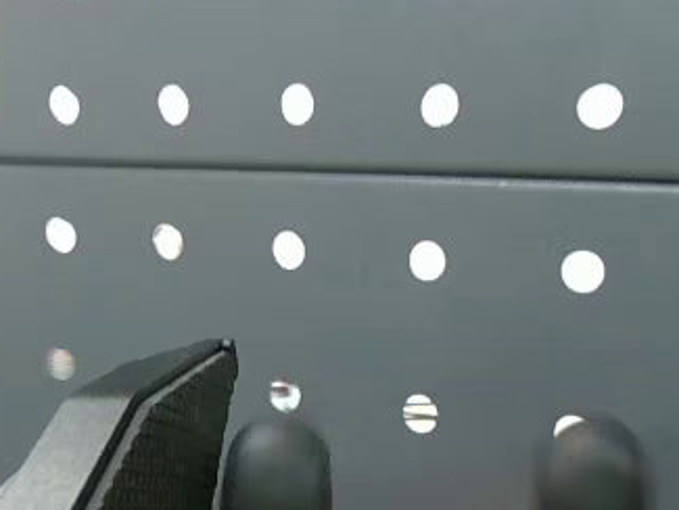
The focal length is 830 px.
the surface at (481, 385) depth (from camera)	12.4 centimeters
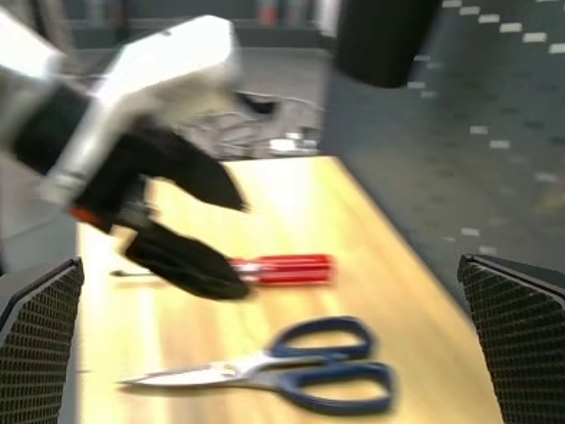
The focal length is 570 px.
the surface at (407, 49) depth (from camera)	37.8 centimeters
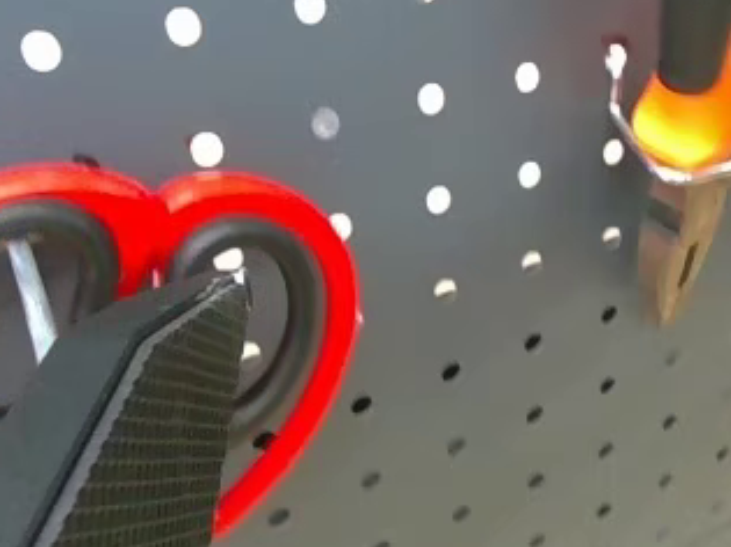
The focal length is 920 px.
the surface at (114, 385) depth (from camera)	7.7 centimeters
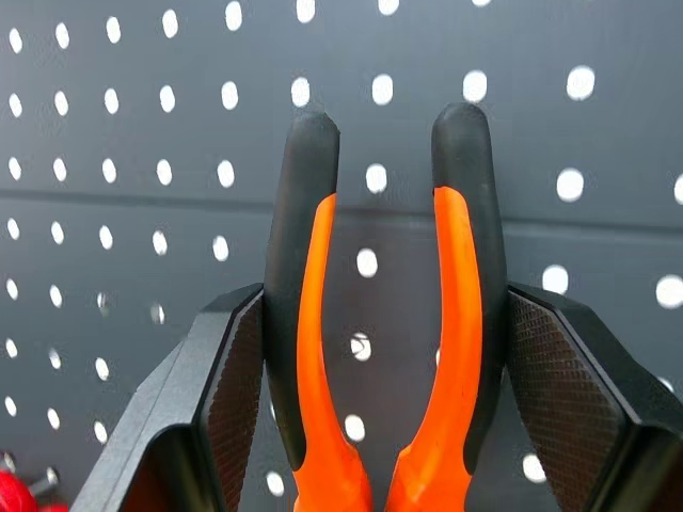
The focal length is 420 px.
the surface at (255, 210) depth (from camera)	12.9 centimeters
